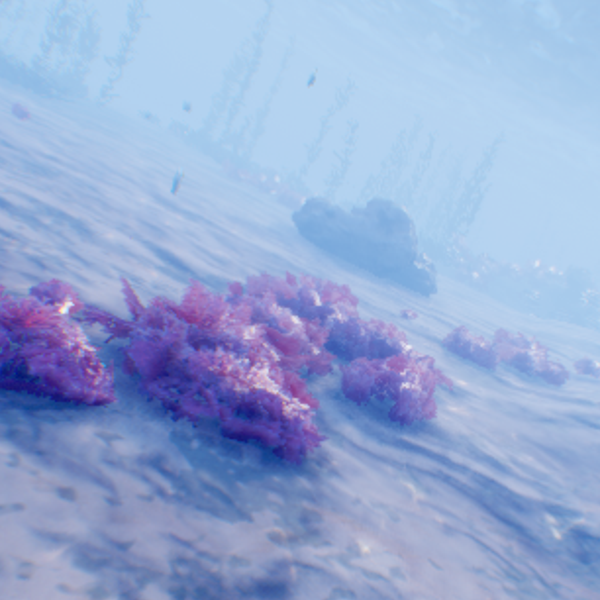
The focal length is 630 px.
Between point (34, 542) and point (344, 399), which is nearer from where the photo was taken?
point (34, 542)

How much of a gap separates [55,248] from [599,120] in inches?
1557

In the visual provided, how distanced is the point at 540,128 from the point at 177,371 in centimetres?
5071

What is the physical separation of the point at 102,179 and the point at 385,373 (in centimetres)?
899

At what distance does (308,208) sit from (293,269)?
23.0 feet

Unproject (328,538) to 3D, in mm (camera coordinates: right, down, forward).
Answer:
(209, 1628, 4176)

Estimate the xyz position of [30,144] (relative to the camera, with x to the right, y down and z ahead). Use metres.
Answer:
(-5.28, -3.06, 14.02)

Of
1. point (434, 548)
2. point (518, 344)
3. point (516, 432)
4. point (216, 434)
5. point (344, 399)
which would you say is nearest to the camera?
point (434, 548)

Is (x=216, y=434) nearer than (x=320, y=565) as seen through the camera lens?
No

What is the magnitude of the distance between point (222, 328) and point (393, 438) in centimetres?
218

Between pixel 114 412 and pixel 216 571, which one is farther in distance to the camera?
pixel 114 412

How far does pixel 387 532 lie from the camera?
4.55 metres

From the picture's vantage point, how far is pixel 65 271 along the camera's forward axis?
727 cm

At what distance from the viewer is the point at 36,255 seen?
24.1 ft

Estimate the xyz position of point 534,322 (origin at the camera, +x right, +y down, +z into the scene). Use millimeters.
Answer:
(10192, 1021, 25861)

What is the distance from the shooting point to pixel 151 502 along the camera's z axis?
3838 mm

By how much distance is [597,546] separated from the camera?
18.9 feet

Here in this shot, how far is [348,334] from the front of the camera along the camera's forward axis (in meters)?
8.82

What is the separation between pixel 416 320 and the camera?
47.6ft

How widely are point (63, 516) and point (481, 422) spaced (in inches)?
247

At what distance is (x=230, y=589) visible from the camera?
3351mm

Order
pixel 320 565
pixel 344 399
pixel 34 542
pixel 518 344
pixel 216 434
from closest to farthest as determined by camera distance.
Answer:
1. pixel 34 542
2. pixel 320 565
3. pixel 216 434
4. pixel 344 399
5. pixel 518 344

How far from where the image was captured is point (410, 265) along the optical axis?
1983 cm
